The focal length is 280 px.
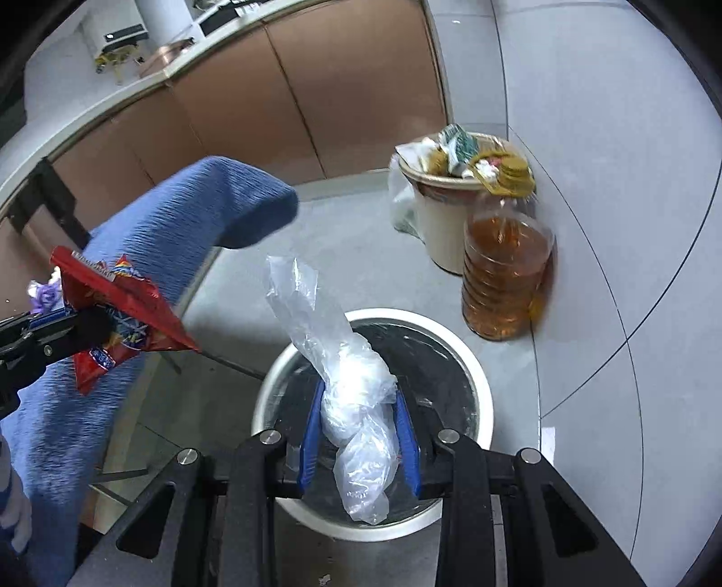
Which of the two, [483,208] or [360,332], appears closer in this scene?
[360,332]

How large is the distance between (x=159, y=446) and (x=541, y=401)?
957mm

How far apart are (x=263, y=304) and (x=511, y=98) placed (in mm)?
854

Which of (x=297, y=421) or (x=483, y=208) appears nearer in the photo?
(x=297, y=421)

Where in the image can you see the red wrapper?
(126, 307)

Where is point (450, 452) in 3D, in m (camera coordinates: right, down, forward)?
(0.027, 0.040, 0.070)

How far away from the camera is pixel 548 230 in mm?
375

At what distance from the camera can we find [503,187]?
31.5 cm

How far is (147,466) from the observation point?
1.806 ft

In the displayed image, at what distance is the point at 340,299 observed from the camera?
2.341ft

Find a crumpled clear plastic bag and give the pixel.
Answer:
[352,397]

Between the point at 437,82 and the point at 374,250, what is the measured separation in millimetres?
567

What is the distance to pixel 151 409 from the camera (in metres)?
0.665

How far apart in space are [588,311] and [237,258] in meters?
1.042

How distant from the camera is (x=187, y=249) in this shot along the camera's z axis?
9.19 inches

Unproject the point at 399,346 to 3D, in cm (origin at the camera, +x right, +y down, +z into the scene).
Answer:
(5.2, 4.0, 33.6)

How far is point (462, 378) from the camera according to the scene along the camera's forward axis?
0.272 metres

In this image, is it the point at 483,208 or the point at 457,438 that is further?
the point at 483,208

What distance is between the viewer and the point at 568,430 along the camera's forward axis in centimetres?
28.6
